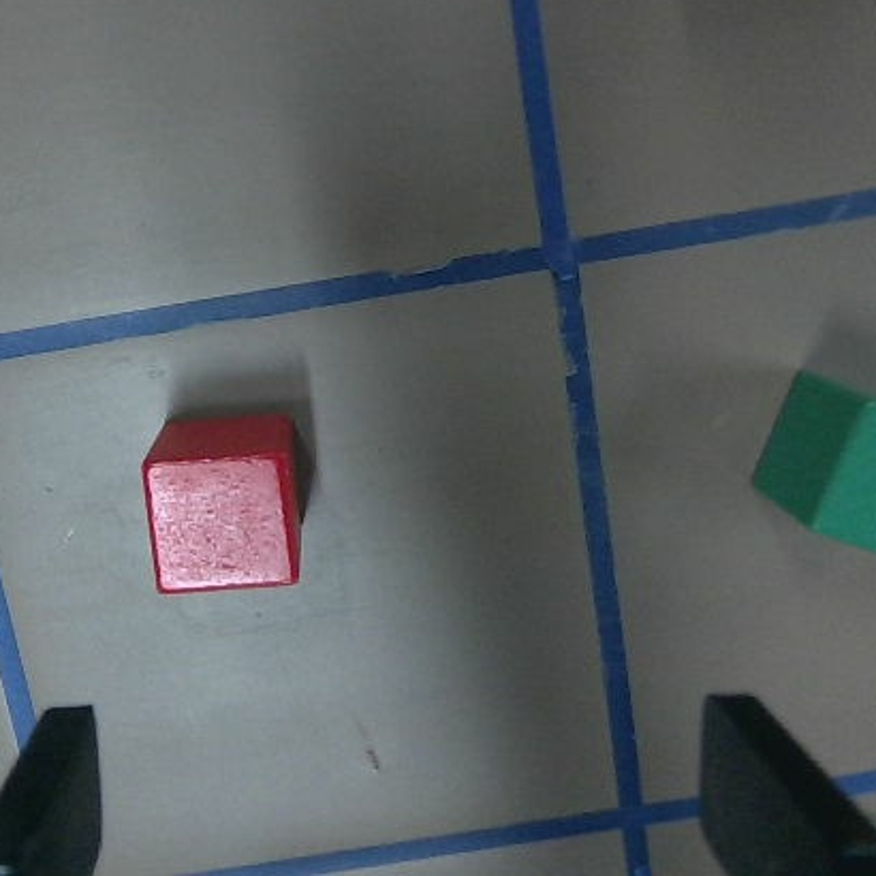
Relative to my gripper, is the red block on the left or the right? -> left
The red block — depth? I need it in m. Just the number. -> 0.330
